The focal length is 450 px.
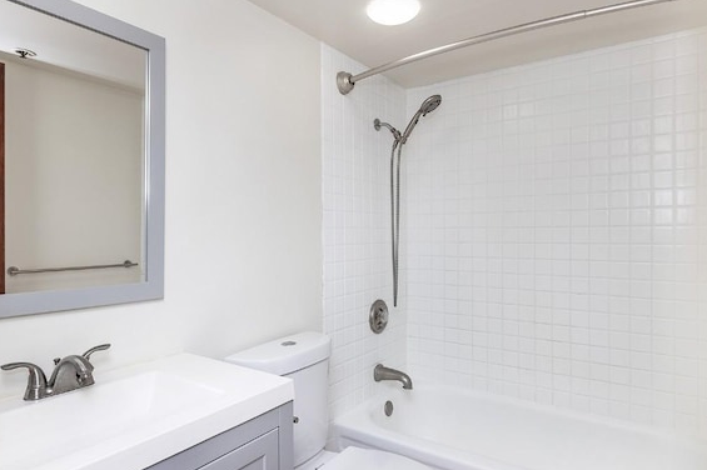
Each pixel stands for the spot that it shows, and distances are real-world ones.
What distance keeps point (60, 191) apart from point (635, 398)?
250 centimetres

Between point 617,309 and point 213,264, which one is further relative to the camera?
point 617,309

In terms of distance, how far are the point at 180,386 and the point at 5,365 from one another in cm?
40

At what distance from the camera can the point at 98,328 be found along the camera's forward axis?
121cm

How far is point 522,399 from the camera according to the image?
7.90ft

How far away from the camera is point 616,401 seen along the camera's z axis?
7.18 feet

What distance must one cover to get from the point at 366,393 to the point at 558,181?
148 cm

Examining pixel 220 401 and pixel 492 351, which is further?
pixel 492 351

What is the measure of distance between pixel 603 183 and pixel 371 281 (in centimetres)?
124

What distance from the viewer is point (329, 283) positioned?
6.95 feet

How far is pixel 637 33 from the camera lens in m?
2.06

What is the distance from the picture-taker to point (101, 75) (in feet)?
4.16

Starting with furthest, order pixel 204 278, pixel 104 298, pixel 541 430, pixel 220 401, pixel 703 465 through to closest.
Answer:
pixel 541 430 → pixel 703 465 → pixel 204 278 → pixel 104 298 → pixel 220 401

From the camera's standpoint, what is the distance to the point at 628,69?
85.3 inches

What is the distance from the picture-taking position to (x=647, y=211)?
2.12m

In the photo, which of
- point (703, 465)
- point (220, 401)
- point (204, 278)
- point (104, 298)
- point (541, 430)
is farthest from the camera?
point (541, 430)

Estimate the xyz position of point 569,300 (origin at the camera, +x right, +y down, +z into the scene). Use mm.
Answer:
(1094, 334, 2303)

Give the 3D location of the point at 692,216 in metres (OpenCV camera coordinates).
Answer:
(1.49, -0.08, 2.03)

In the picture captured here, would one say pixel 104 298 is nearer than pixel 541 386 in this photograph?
Yes

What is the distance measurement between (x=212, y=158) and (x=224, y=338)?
64 cm

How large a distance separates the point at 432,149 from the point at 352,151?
64cm

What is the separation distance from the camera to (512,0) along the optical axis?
1.76m

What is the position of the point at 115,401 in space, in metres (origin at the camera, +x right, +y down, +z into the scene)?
(-0.62, 0.43, 1.13)
